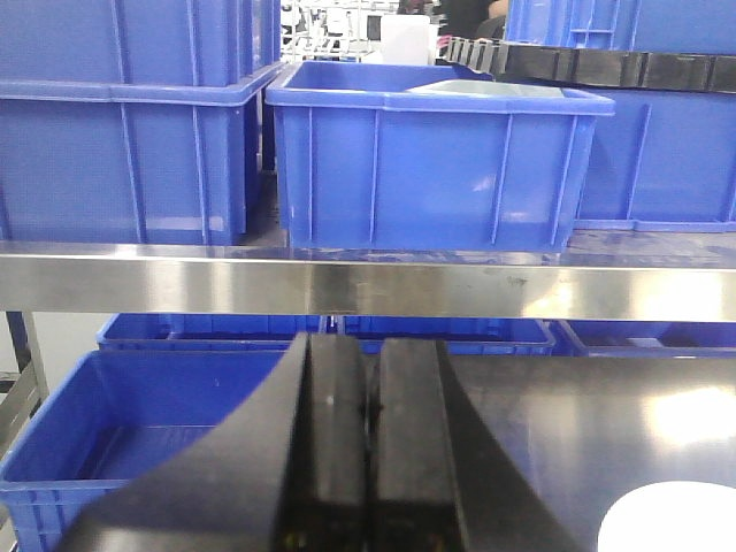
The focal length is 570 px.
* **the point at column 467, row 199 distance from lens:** 60.7 cm
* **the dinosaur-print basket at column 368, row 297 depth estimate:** not visible
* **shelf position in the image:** column 345, row 282
